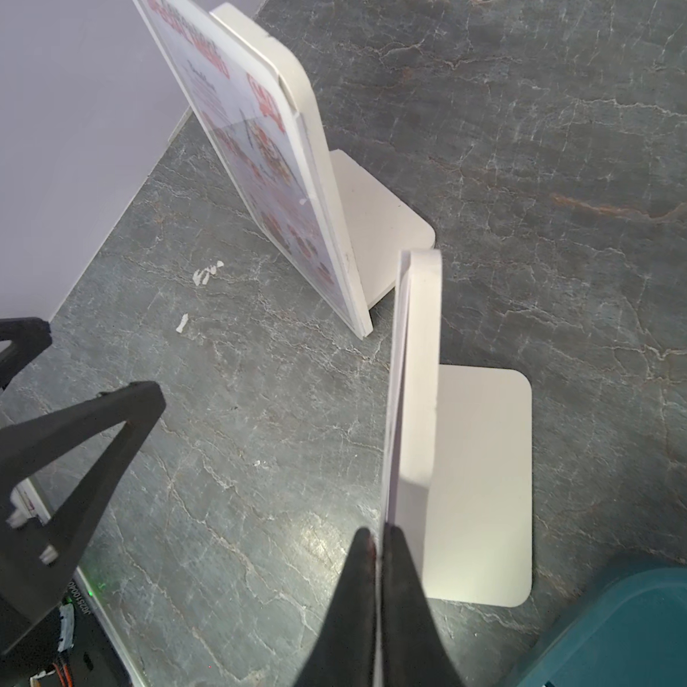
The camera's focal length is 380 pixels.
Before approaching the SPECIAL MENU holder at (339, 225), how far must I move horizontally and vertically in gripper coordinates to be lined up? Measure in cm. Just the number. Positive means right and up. (-2.0, 4.6)
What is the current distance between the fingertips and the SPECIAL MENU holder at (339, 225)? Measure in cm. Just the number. 14.7
